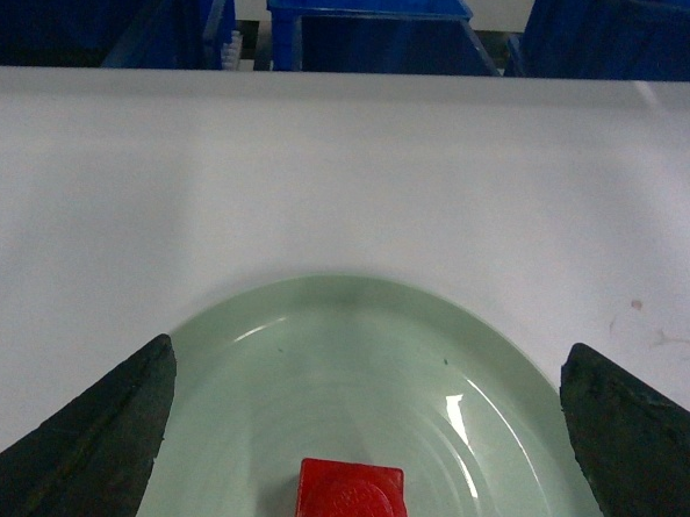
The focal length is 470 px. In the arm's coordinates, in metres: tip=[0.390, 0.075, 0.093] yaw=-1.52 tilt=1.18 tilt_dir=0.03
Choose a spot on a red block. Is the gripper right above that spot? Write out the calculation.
Red block: at (350, 492)
Where the gripper would land: (344, 453)
Error right in the picture ≈ -0.002 m
Error up in the picture ≈ -0.021 m
Picture right, in the arm's axes = (cos(yaw), sin(yaw)) = (cos(-1.52), sin(-1.52)) = (0.051, -0.999)
Picture up, in the arm's axes = (-sin(yaw), cos(yaw)) = (0.999, 0.051)
Move = error right × picture right + error up × picture up = -0.002 × (0.051, -0.999) + (-0.021) × (0.999, 0.051) = (-0.021, 0.001) m
Goal = tip + move = (0.390, 0.075) + (-0.021, 0.001) = (0.369, 0.076) m
Distance to move = √((-0.021)² + 0.001²) = 0.021 m
Lined up (within 0.02 m)? 0.021 ≥ 0.02, so no
